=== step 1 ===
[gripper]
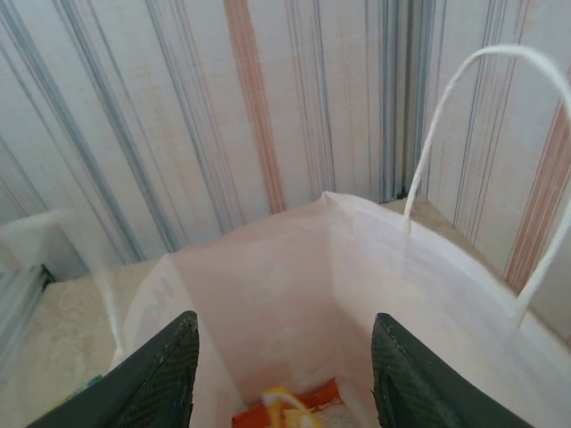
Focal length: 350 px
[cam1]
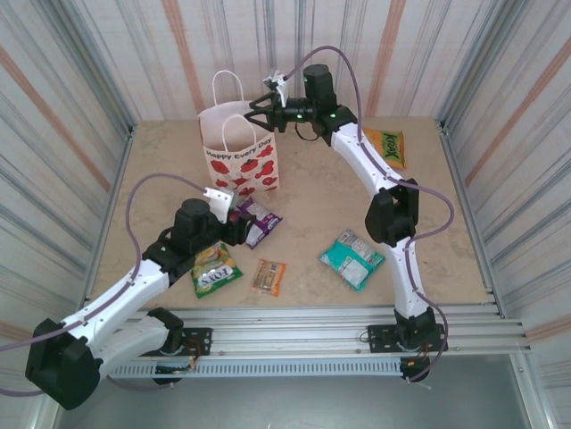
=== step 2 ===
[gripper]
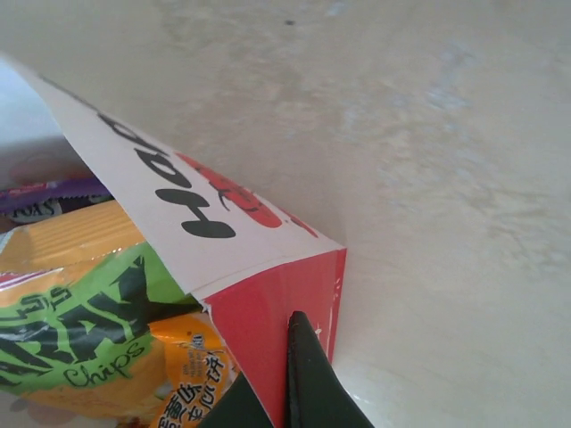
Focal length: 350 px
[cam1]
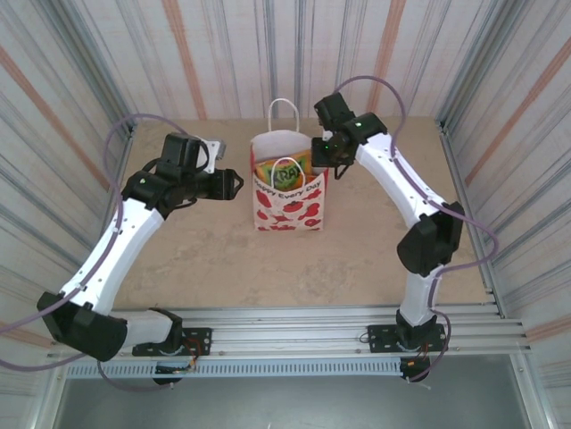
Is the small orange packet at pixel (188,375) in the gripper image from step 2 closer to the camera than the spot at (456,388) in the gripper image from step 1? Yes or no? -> No.
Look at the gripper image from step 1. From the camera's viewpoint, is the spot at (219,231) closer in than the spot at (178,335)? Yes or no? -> No.
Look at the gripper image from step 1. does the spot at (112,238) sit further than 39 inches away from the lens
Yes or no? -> No.
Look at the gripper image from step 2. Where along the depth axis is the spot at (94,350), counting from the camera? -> 5.4 inches.
